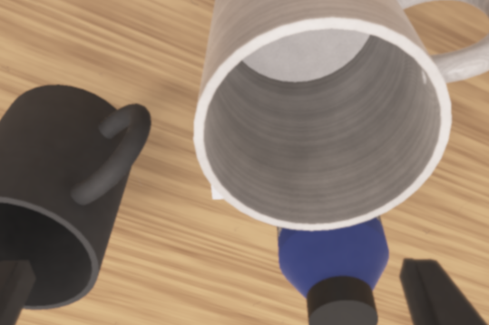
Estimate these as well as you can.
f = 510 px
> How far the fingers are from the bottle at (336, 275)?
11.3 centimetres.
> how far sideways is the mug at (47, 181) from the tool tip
Left: 8.1 centimetres.
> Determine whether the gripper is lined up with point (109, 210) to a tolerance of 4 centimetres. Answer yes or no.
No.
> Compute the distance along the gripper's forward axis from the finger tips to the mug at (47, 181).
9.2 centimetres.
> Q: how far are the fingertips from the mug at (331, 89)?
16.0 centimetres.
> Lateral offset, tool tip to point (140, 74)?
Left: 5.2 centimetres.
